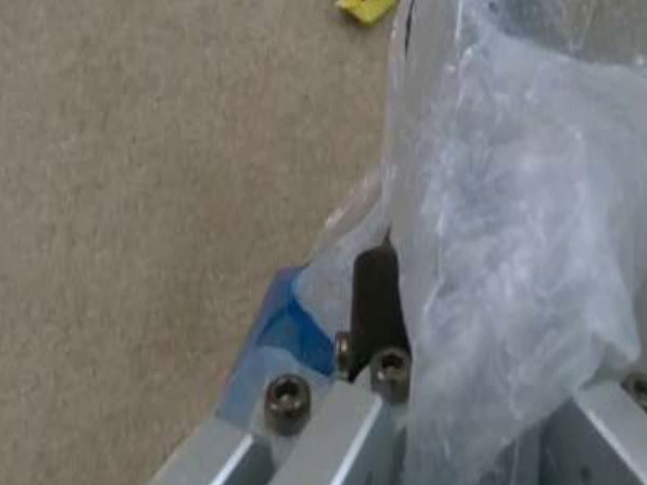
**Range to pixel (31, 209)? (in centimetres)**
38.4 cm

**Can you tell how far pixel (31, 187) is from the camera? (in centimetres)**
38.7 cm

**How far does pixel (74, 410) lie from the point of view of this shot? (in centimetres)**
35.1 cm

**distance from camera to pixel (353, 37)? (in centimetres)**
45.2 cm

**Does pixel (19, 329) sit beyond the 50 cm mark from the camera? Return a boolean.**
False

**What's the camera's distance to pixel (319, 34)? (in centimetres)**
44.9 cm

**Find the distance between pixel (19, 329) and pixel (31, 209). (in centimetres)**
6.3 cm

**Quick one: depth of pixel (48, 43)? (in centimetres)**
41.6 cm

